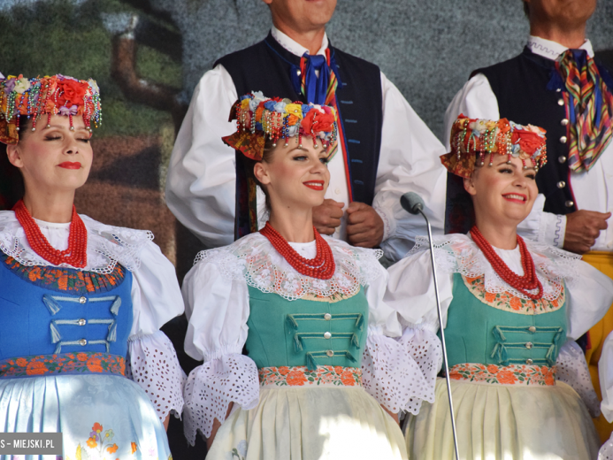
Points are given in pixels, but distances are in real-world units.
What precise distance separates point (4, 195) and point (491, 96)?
2.65 metres

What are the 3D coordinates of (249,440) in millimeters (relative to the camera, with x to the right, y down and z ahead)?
(-168, 626, 5710)

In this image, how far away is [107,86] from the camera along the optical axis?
9.06 metres

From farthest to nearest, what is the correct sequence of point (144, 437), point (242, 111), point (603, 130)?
1. point (603, 130)
2. point (242, 111)
3. point (144, 437)

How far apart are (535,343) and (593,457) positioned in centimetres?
46

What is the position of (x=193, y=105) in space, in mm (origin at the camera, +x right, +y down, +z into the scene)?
(-451, -495, 7659)

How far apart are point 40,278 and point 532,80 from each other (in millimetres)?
3160

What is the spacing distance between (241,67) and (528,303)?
5.82 feet

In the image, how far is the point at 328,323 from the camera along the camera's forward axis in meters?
6.12

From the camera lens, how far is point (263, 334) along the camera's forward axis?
19.9 ft

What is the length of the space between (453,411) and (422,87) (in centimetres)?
464

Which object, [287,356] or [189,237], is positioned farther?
[189,237]

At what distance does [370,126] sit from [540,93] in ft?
2.35

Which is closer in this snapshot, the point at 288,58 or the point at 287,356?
the point at 287,356

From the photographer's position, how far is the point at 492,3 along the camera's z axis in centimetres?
1057

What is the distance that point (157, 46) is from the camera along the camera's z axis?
936 cm

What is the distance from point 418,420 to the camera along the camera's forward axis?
21.5 ft

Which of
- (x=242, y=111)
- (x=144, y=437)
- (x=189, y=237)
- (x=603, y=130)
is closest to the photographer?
(x=144, y=437)

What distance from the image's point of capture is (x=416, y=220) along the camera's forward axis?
7.70 meters

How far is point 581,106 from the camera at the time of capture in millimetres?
7898

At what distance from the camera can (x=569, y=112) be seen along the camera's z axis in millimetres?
7831

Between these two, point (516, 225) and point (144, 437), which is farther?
point (516, 225)

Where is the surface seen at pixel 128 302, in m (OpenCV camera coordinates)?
(-0.54, 0.22, 5.85)
